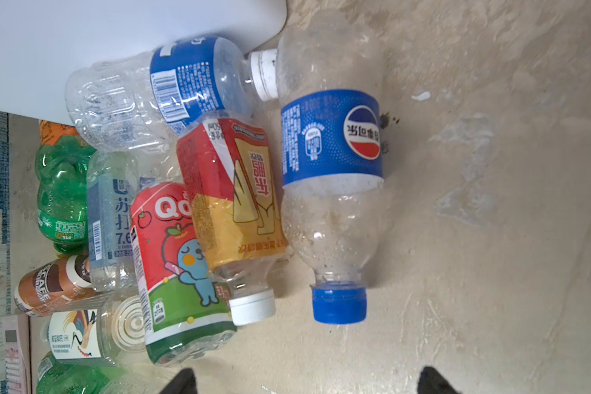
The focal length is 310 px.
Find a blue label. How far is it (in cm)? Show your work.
Position in the image: (331, 133)
Endpoints: (282, 139), (379, 131)
Span in the image = √((379 - 282)² + (139 - 131)²) = 97 px
Physical span ≈ 5.2 cm
Distance from the camera = focal length · physical span / span in the image = 310 · 5.2 / 97 = 16.6 cm
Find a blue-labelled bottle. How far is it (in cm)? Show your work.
Position in the image: (328, 56)
Endpoints: (310, 22), (365, 316)
Span in the image = √((365 - 310)² + (316 - 22)²) = 299 px
Physical span ≈ 15.1 cm
Distance from the camera = focal length · physical span / span in the image = 310 · 15.1 / 299 = 15.7 cm
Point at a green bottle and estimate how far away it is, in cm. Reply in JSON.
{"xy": [62, 158], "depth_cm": 30.5}
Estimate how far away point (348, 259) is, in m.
0.160
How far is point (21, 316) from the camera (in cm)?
51.1
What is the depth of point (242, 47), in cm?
24.9
